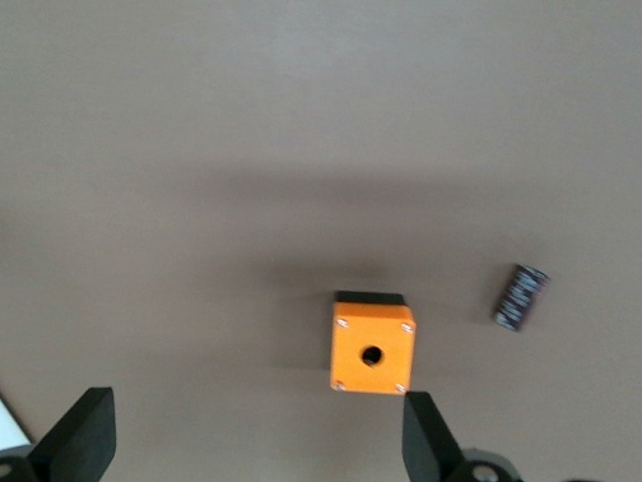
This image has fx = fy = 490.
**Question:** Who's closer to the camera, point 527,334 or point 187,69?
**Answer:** Point 187,69

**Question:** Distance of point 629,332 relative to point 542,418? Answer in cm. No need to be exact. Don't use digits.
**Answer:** Thirteen centimetres

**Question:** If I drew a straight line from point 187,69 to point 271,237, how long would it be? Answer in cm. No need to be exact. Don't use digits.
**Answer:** Eighteen centimetres

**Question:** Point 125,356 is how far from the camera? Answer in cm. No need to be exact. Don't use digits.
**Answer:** Fifty-four centimetres

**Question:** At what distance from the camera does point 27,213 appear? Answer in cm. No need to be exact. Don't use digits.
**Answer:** Fifty centimetres

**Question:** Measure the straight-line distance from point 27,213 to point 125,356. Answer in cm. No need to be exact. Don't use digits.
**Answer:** Nineteen centimetres

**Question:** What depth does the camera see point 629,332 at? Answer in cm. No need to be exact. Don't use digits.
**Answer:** Fifty-two centimetres

